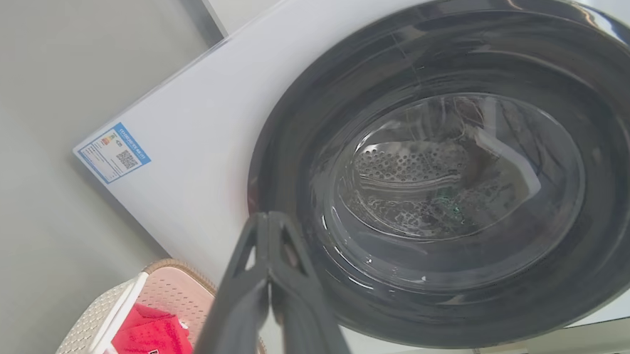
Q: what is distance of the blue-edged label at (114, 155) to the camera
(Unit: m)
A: Estimated at 0.536 metres.
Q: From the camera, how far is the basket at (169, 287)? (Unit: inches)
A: Roughly 21.2 inches from the viewpoint.
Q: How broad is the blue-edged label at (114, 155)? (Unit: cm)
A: It's about 6.7 centimetres across.
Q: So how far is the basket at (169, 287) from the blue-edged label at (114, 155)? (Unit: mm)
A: Looks like 219 millimetres.
